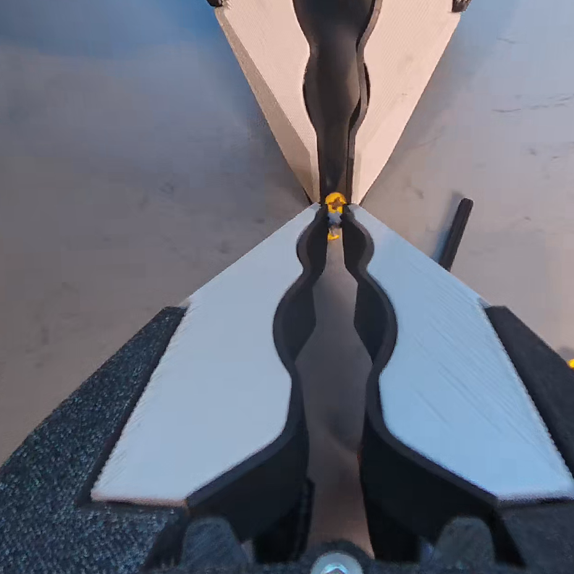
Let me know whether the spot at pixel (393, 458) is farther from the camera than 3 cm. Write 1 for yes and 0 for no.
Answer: 1
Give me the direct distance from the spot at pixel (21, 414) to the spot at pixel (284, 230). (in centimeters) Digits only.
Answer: 10.9
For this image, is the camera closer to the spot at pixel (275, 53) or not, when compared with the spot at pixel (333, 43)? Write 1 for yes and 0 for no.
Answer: 1
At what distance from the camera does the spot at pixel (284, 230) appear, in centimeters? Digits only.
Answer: 11.9
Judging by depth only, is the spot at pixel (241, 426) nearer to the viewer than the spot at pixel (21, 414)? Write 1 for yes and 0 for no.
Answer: 1
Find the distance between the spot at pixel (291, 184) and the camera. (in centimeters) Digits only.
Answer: 17.2
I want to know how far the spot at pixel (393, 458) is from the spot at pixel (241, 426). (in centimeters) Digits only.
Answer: 2.2
